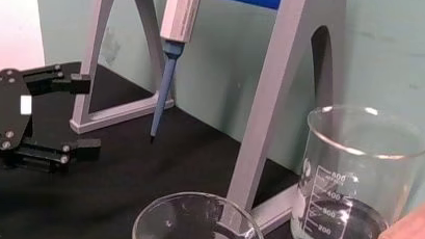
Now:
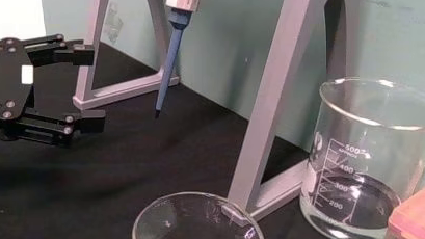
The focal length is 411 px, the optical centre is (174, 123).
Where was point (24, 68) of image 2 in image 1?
[23, 98]
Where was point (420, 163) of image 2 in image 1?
[405, 188]
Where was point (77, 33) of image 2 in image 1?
[74, 56]
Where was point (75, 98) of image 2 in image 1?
[72, 121]
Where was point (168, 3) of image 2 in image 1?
[162, 34]
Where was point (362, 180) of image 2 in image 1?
[350, 204]
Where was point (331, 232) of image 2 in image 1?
out of view
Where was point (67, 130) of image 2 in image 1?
[63, 159]
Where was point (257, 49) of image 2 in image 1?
[249, 75]
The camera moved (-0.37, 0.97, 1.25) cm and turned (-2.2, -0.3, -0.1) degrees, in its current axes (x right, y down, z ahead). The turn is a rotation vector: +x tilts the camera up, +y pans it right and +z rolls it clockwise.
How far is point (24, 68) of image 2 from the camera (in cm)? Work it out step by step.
In image 1: (23, 98)
Lens distortion: small
With the camera's turn undone = (23, 98) rotated by (2.2, 0.3, 0.1) degrees = (25, 82)
Shift in y = 82 - 68 = 14 px
Pixels from centre = 82 - 123 = -41 px
Depth = (focal length × move down - pixels from centre × move ahead) / shift = (411 × 0.97 - (-41) × 1.25) / 14 = (398.67 - (-51.25)) / 14 = 449.92 / 14 = 32.1 cm
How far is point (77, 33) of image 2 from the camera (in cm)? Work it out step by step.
In image 1: (74, 56)
Lens distortion: small
With the camera's turn undone = (74, 56) rotated by (2.2, 0.3, 0.1) degrees = (76, 40)
Shift in y = 40 - 33 = 7 px, too small to triangulate
Depth by eye ≈ 90.0 cm
